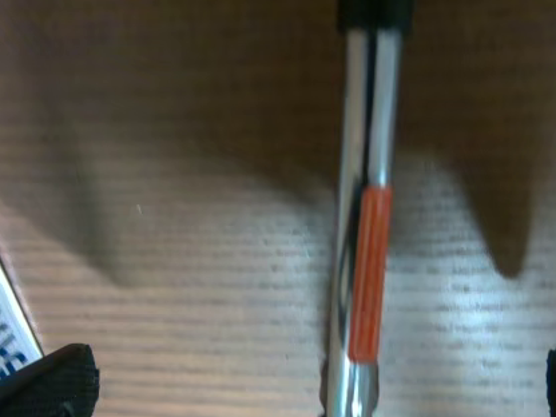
> Please identify which of the point at (78, 185) and the point at (361, 326) is nearest the camera.
It's the point at (361, 326).
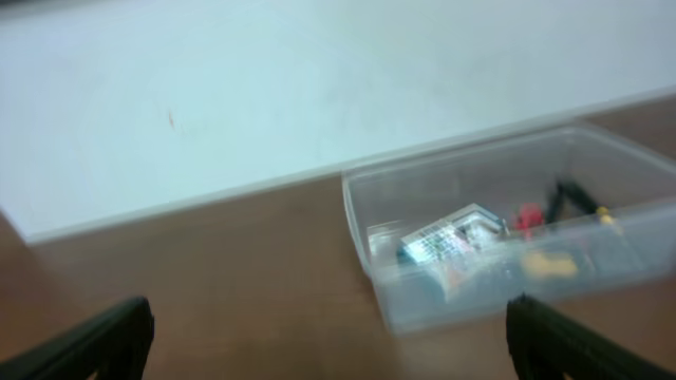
> Please identify which of the point at (243, 336) and the point at (142, 187) is nearest the camera.
It's the point at (243, 336).
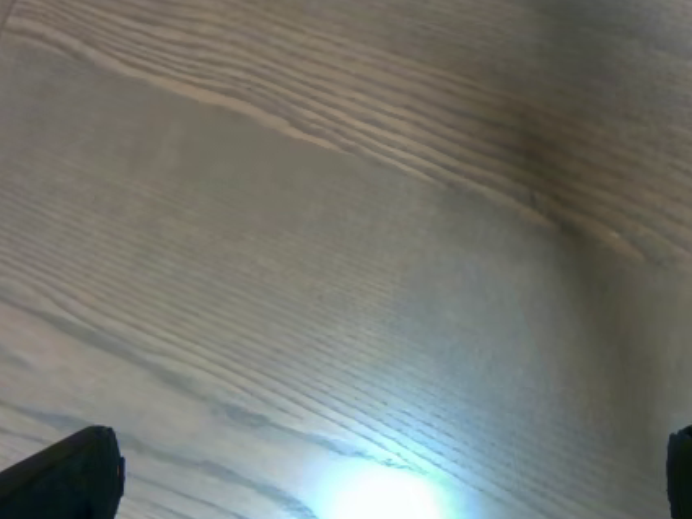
> Please identify which of the point at (69, 148) and the point at (567, 200) is nearest the camera.
It's the point at (567, 200).
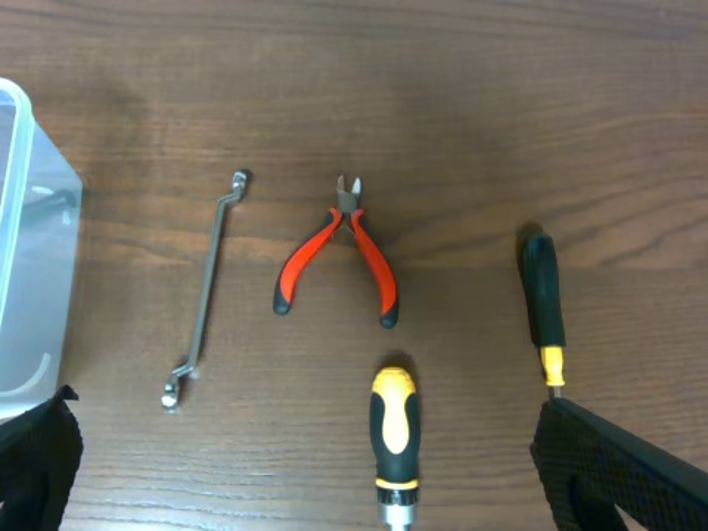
> Please identify which of the point at (623, 447) and the point at (695, 81) is nearest the camera.
It's the point at (623, 447).
